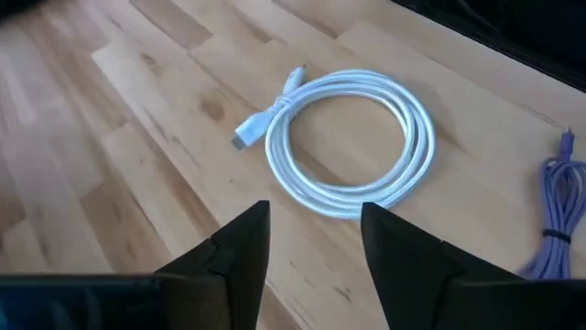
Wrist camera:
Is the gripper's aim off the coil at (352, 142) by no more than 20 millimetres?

No.

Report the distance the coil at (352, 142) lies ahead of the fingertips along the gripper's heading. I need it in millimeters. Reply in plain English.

Looking down the gripper's axis, the fingertips are behind the coil at (352, 142) by 167 millimetres.

